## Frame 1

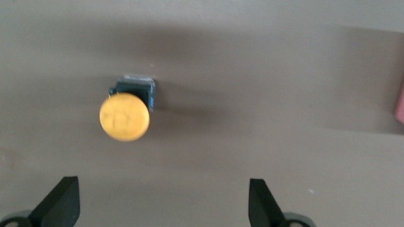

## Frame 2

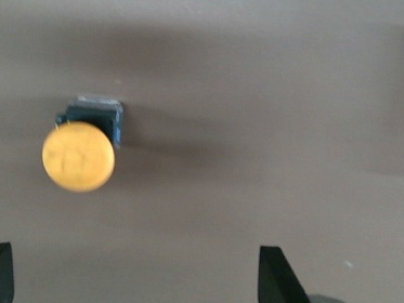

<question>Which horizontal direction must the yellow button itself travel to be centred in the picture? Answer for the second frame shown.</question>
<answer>Right</answer>
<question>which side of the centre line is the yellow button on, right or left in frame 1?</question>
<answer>Left</answer>
